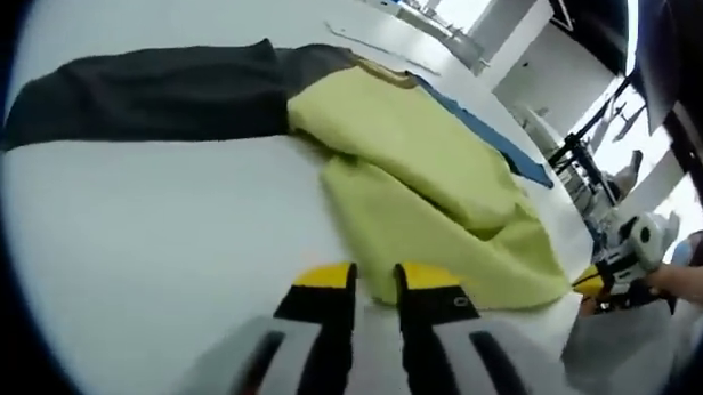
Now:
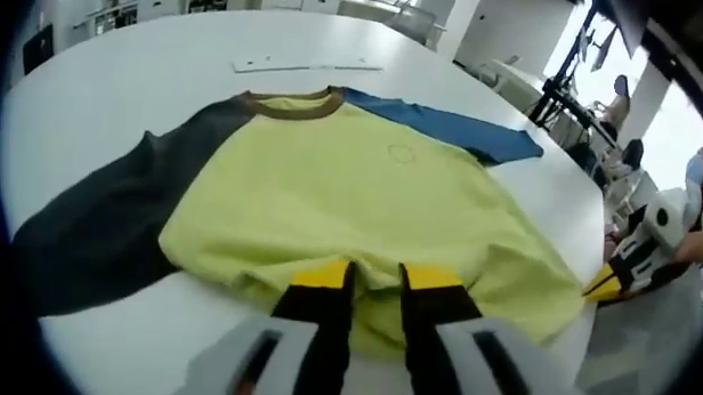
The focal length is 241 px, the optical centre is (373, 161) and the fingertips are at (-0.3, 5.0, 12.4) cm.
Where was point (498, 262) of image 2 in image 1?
[518, 220]
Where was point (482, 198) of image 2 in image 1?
[507, 185]
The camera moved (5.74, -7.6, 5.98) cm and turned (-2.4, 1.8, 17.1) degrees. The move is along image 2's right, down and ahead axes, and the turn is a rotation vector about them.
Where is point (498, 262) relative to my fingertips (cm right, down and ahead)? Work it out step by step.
Same point in image 1: (518, 220)
Lens distortion: too large to triangulate
Depth by eye ≈ 16.7 cm
Right of the camera ≈ 10.3 cm
Down from the camera ≈ 8.3 cm
Offset = (right, down, depth) - fingertips = (10.3, 8.3, 16.7) - (-0.3, 5.0, 12.4) = (10.6, 3.3, 4.3) cm
Is that point where the fingertips would close? no
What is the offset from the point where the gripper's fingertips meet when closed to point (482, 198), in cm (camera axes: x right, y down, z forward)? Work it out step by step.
Same point in image 1: (507, 185)
Lens distortion: too large to triangulate
Depth by eye ≈ 24.8 cm
Right of the camera ≈ 12.2 cm
Down from the camera ≈ 4.0 cm
Offset = (right, down, depth) - fingertips = (12.2, 4.0, 24.8) - (-0.3, 5.0, 12.4) = (12.5, -1.0, 12.4) cm
Is that point where the fingertips would close? no
